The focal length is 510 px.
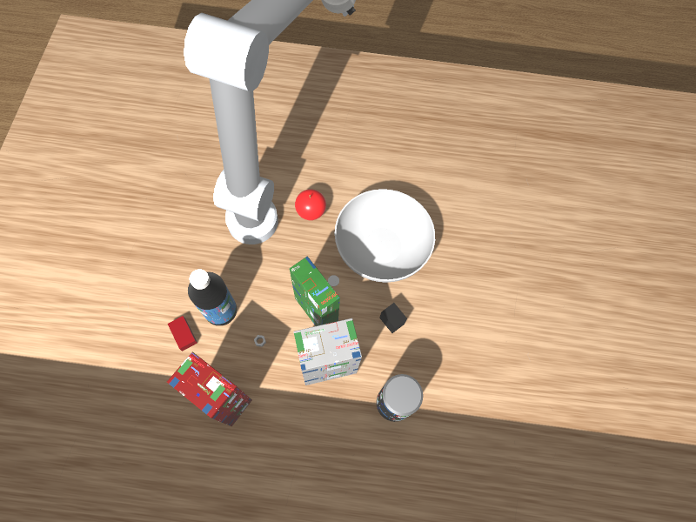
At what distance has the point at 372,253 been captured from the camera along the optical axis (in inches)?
41.11

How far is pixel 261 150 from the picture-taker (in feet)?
3.706

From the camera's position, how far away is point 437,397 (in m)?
0.947

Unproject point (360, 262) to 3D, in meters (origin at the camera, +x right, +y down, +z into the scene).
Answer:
(0.025, 0.003, 1.030)

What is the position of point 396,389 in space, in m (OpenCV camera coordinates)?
(0.078, 0.207, 0.829)

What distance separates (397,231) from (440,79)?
1.381 ft

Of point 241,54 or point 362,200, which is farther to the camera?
point 362,200

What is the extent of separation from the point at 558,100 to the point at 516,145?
6.89 inches

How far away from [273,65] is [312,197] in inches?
15.90

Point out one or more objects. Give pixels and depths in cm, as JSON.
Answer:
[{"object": "box", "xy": [328, 351], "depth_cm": 80.9}, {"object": "block", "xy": [182, 333], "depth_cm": 95.1}, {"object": "bowl", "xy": [384, 235], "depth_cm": 106.0}]

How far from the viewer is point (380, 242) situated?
105.4 centimetres

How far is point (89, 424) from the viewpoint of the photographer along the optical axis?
0.906 metres

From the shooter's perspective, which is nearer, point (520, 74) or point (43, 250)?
point (43, 250)

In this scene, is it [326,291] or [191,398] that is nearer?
[191,398]

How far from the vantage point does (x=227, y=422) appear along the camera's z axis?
86.2 cm

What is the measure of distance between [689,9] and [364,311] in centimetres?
228.9

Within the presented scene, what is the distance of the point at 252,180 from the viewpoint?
88.8 centimetres

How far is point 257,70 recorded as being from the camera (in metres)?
0.701
